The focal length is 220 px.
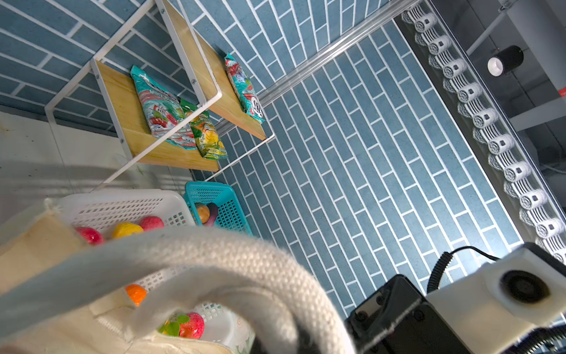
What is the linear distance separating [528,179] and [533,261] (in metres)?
0.685

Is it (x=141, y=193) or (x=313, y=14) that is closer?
(x=141, y=193)

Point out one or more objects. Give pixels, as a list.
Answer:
- white rope handles (235,257)

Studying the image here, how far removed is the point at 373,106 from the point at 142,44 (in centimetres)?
63.7

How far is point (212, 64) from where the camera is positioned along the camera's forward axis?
18.76 inches

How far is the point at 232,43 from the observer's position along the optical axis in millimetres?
554

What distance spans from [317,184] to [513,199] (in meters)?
0.545

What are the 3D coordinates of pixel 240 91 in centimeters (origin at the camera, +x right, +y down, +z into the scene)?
(-10.1, -18.4, 52.7)

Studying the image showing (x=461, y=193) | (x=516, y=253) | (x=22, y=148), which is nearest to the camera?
(x=516, y=253)

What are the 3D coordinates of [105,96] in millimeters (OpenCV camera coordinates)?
(-327, -137, 417)

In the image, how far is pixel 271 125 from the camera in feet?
2.654

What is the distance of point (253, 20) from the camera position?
0.531 metres

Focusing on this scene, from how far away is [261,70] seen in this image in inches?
27.40

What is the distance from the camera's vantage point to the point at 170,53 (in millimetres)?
497

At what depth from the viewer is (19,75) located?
0.398 m

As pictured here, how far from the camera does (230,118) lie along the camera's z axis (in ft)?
1.432

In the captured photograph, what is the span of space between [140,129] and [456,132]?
0.829 metres

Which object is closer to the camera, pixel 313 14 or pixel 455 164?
pixel 313 14
